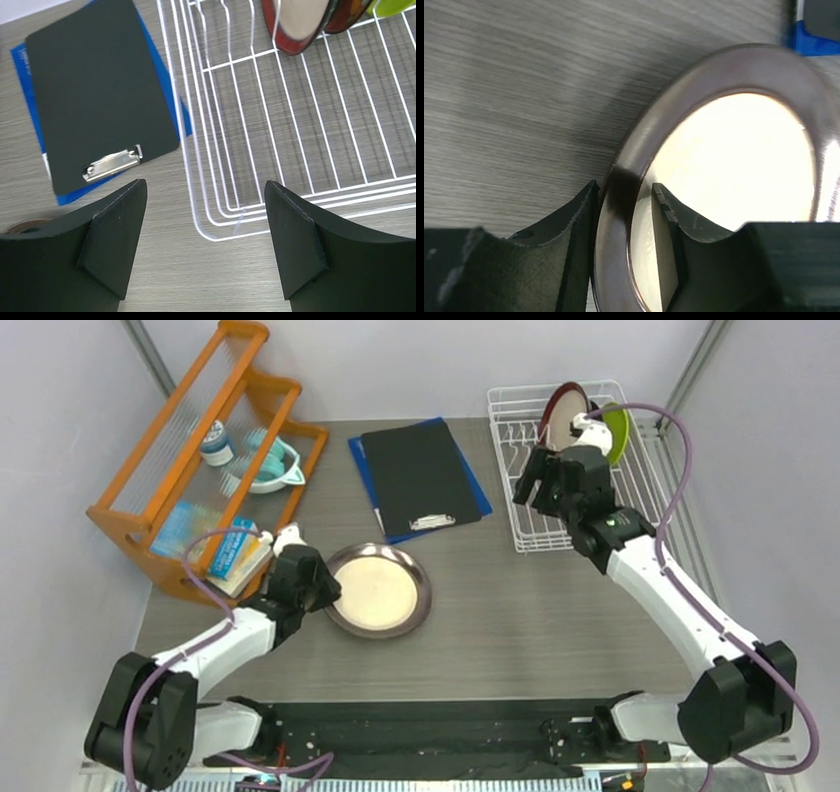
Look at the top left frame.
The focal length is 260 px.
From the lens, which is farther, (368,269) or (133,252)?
(133,252)

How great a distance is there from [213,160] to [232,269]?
14.6 centimetres

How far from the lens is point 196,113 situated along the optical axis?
0.372 metres

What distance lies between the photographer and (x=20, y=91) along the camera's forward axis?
0.461 metres

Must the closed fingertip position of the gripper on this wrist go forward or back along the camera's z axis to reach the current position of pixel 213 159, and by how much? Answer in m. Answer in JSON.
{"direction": "forward", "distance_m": 0.207}

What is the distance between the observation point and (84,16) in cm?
44.0

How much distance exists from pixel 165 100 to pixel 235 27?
0.150m

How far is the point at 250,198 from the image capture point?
13.28 inches

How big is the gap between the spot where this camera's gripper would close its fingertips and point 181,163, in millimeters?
222

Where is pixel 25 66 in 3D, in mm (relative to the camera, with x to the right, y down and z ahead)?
(-330, -160, 454)

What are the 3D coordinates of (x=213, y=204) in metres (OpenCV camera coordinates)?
(0.006, 0.067, 0.349)

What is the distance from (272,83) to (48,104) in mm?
368

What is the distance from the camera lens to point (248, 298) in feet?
1.057

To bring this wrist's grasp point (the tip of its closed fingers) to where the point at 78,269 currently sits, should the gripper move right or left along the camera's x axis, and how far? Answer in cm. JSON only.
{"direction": "left", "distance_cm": 3.6}

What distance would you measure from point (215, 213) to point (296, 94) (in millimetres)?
193

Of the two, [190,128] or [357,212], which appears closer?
[357,212]

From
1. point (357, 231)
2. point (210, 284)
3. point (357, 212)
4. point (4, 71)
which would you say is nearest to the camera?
point (357, 231)

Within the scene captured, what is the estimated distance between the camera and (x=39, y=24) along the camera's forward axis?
1.546 feet

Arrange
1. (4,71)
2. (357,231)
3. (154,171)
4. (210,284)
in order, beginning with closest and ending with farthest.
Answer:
(357,231) < (210,284) < (154,171) < (4,71)

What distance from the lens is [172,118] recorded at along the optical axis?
1.236 ft

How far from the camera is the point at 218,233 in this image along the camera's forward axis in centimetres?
34.2

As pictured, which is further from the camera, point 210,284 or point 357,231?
point 210,284

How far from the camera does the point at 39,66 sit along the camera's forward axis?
445 mm

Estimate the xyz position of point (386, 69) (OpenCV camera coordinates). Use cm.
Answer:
(22.2, -10.8, 31.5)

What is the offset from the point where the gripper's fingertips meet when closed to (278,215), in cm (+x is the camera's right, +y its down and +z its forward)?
(3.6, 1.1, -2.7)

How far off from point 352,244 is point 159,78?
37.6 centimetres

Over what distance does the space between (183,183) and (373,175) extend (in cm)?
24.3
